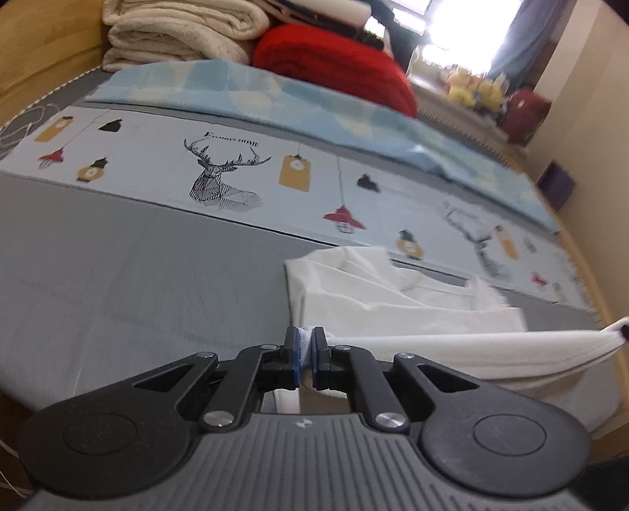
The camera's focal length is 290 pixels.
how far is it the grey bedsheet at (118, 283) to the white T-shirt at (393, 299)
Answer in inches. 14.8 inches.
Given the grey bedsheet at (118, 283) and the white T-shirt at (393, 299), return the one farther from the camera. The white T-shirt.
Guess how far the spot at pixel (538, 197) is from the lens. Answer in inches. 40.8 inches.
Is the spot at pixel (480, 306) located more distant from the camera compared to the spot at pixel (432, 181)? No.
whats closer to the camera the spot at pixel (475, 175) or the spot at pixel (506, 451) The spot at pixel (506, 451).
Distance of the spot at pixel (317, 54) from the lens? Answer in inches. 28.1 inches.
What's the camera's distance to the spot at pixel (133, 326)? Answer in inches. 11.5 inches.
